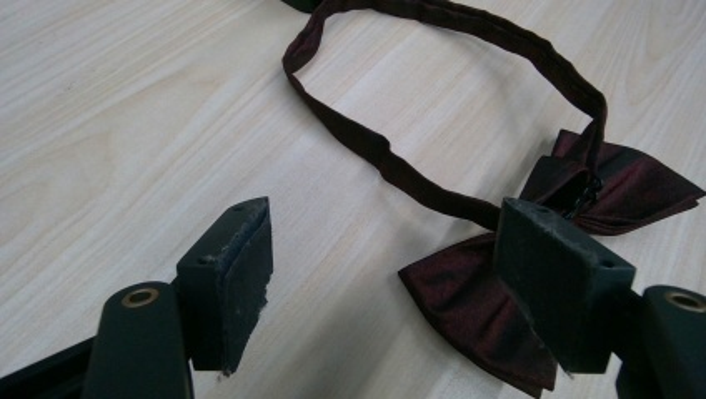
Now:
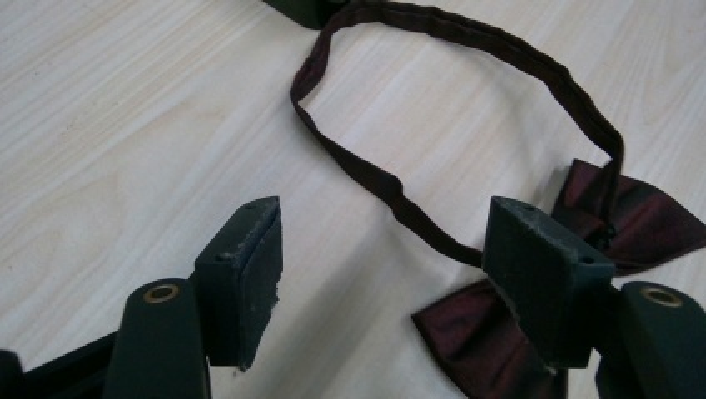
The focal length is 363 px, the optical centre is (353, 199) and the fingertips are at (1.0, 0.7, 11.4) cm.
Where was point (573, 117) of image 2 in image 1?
[557, 87]
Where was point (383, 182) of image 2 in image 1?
[372, 143]
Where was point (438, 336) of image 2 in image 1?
[425, 289]
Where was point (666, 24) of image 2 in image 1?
[646, 19]
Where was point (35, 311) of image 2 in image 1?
[13, 257]
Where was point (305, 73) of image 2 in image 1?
[298, 46]
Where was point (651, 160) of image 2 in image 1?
[639, 135]
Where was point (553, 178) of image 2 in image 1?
[541, 149]
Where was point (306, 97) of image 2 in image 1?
[299, 70]
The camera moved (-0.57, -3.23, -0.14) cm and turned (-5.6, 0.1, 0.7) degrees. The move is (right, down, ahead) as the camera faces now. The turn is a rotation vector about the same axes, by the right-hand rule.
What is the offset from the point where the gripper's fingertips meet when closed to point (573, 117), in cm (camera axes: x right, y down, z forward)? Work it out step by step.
Match in image 1: (557, 87)
Lens distortion: small
Without the rotation = (557, 87) rotated by (5.6, -0.1, -0.7) degrees = (562, 44)
Parallax in y = 44 - 117 = -73 px
Pixels from centre = 44 - 199 = -155 px
Depth = (focal length * move down - pixels from centre * move ahead) / parallax = (363 * (-3.23) - (-155) * (-0.14)) / (-73) = (-1172.49 - 21.7) / (-73) = -1194.19 / (-73) = 16.4 cm
Right of the camera: about 10.1 cm
Down from the camera: about -3.8 cm
From the fingertips = (right, down, depth) - fingertips = (10.1, -3.8, 16.4) - (1.0, 0.7, 11.4) = (9.1, -4.5, 5.0) cm
Between the fingers? no
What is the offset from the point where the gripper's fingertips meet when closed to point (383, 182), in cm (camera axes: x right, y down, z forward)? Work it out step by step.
Match in image 1: (372, 143)
Lens distortion: small
Without the rotation = (372, 143) rotated by (5.6, -0.1, -0.7) degrees = (371, 106)
Parallax in y = 106 - 182 = -76 px
Pixels from centre = 106 - 199 = -93 px
Depth = (focal length * move down - pixels from centre * move ahead) / parallax = (363 * (-3.23) - (-93) * (-0.14)) / (-76) = (-1172.49 - 13.02) / (-76) = -1185.51 / (-76) = 15.6 cm
Right of the camera = (x - centre x) * depth / focal length = (383 - 353) * 15.6 / 363 = 1.3 cm
Down from the camera = (y - centre y) * depth / focal length = (182 - 199) * 15.6 / 363 = -0.7 cm
From the fingertips = (right, down, depth) - fingertips = (1.3, -0.7, 15.6) - (1.0, 0.7, 11.4) = (0.3, -1.4, 4.2) cm
Between the fingers? no
